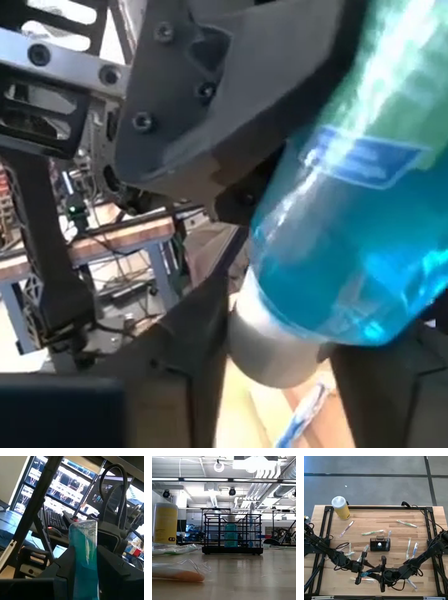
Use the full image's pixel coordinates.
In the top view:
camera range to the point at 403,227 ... 6.0 cm
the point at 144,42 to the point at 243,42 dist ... 3.7 cm
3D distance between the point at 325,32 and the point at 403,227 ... 3.2 cm
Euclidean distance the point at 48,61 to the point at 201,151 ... 7.1 cm
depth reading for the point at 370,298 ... 6.6 cm
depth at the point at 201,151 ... 8.9 cm
